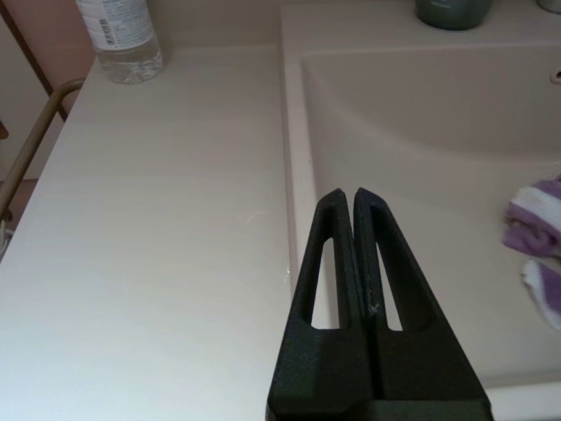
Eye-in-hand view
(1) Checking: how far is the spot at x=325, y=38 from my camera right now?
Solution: 42.0 centimeters.
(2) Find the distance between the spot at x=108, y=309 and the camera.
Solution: 30.1 centimeters.
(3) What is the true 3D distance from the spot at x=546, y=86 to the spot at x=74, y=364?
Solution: 49.0 centimeters.
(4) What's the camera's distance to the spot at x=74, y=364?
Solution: 27.6 centimeters.
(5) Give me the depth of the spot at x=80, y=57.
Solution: 55.0 centimeters.
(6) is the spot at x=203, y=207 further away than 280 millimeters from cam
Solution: Yes.
